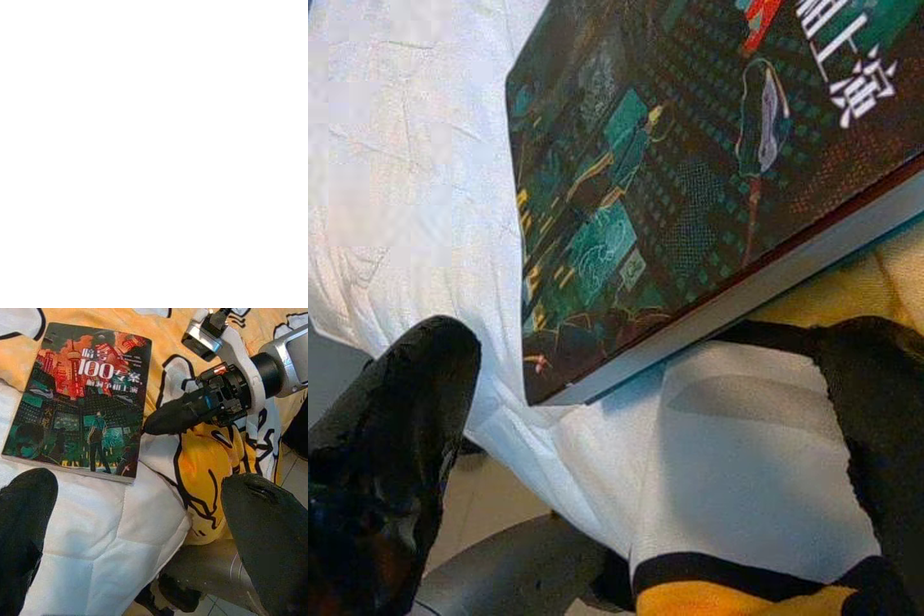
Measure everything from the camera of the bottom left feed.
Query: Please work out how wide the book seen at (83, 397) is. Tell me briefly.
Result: 13.8 centimeters or so.
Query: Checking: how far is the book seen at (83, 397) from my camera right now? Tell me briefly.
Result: Estimated at 29.7 centimeters.
